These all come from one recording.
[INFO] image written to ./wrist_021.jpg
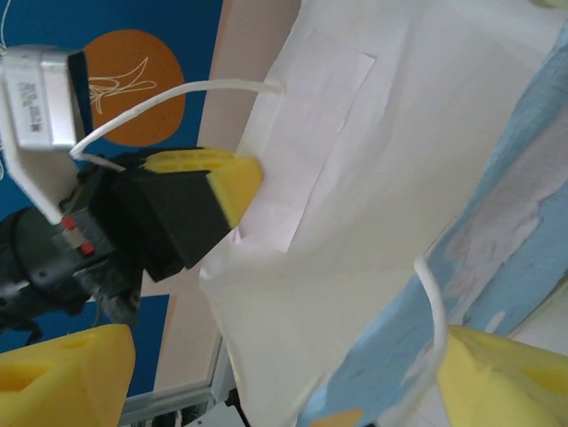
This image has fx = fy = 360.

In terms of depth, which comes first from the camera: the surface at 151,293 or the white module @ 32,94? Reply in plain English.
For the surface at 151,293 versus the white module @ 32,94, closer to the camera is the white module @ 32,94.

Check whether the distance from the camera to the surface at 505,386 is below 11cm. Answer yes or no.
yes

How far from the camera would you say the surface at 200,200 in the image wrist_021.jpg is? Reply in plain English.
The z-distance from the camera to the surface at 200,200 in the image wrist_021.jpg is 19.0cm.

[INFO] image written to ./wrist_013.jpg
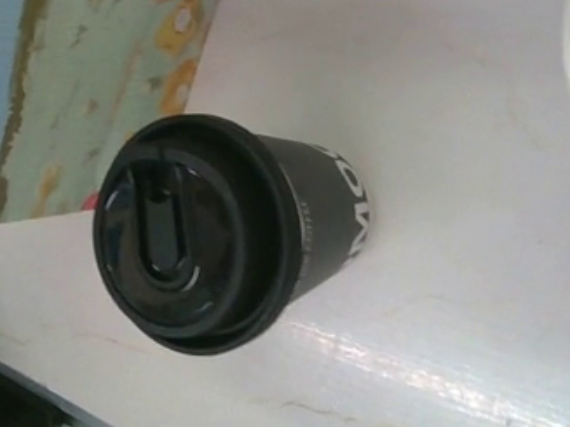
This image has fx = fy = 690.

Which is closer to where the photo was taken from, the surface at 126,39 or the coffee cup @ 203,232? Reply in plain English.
In the comparison between the surface at 126,39 and the coffee cup @ 203,232, the closer to the camera is the coffee cup @ 203,232.

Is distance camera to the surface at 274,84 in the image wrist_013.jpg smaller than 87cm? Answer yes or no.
yes

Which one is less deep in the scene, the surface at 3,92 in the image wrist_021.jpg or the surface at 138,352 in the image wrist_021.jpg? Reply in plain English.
From the camera's viewpoint, the closer of the surface at 3,92 in the image wrist_021.jpg and the surface at 138,352 in the image wrist_021.jpg is the surface at 3,92 in the image wrist_021.jpg.

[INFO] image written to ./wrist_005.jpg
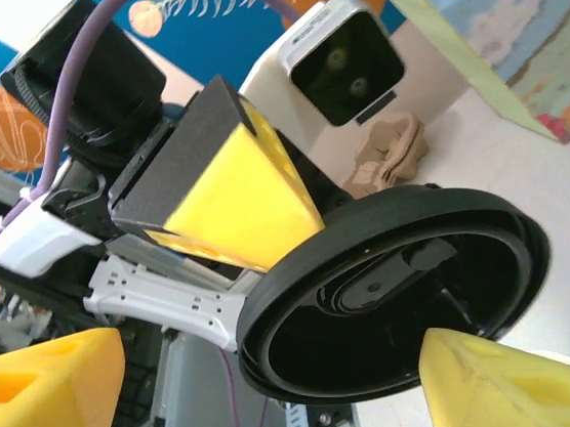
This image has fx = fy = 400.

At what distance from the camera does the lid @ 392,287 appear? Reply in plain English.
The range from the camera to the lid @ 392,287 is 12.8cm.

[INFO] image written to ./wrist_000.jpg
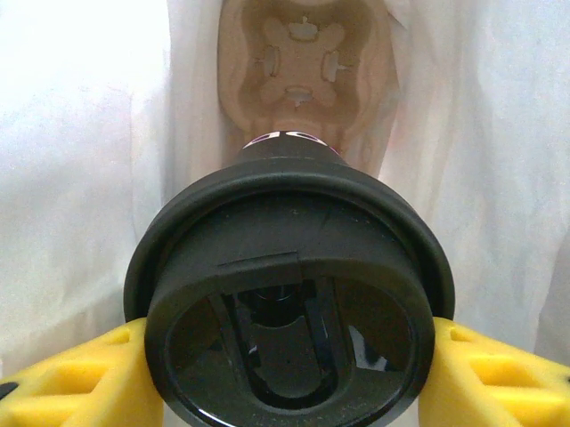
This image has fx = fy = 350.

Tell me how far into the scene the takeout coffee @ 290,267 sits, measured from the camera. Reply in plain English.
The takeout coffee @ 290,267 lies at roughly 6.5cm from the camera.

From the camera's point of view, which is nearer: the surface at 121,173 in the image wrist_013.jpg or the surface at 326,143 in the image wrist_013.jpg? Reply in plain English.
In the depth comparison of the surface at 121,173 in the image wrist_013.jpg and the surface at 326,143 in the image wrist_013.jpg, the closer one is the surface at 121,173 in the image wrist_013.jpg.

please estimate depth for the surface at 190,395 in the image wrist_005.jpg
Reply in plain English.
The surface at 190,395 in the image wrist_005.jpg appears at a camera distance of 83.9cm.

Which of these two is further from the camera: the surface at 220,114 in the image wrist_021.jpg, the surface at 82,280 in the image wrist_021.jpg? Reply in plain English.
Out of the surface at 220,114 in the image wrist_021.jpg and the surface at 82,280 in the image wrist_021.jpg, the one further from the camera is the surface at 220,114 in the image wrist_021.jpg.

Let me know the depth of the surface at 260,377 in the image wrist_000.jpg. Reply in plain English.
The image puts the surface at 260,377 in the image wrist_000.jpg at a depth of 8.1cm.

